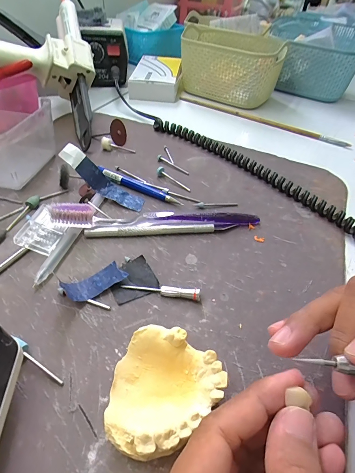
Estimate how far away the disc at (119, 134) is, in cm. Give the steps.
Opposite edges: (115, 118), (120, 146)
Physical size ≈ 3.6 cm
Apparent size = √((120 - 115)² + (146 - 118)²) = 28 px
Focal length ≈ 290 px
Distance = focal length × physical size / apparent size = 290 × 3.6 / 28 = 37.3 cm
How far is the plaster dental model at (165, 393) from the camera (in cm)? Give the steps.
Opposite edges: (185, 330), (107, 439)
Physical size ≈ 7.5 cm
Apparent size = √((185 - 107)² + (439 - 330)²) = 134 px
Distance = focal length × physical size / apparent size = 290 × 7.5 / 134 = 16.2 cm
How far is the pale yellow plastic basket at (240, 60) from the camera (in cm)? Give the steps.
Opposite edges: (181, 37), (282, 68)
Physical size ≈ 18.4 cm
Apparent size = √((282 - 181)² + (68 - 37)²) = 106 px
Distance = focal length × physical size / apparent size = 290 × 18.4 / 106 = 50.3 cm
